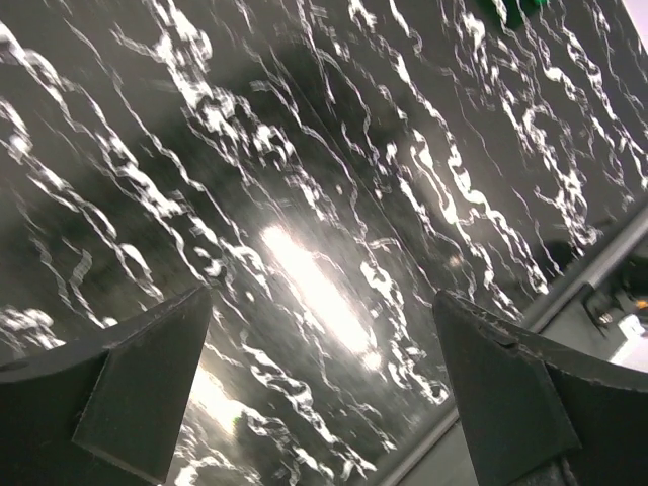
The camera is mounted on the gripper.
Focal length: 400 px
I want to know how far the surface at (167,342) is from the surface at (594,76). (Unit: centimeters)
69.4

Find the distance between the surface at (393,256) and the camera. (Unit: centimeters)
47.5

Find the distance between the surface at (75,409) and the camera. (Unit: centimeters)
7.1

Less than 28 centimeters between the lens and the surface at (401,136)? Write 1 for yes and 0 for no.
0

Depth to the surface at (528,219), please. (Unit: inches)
21.2

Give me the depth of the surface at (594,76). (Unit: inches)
22.5

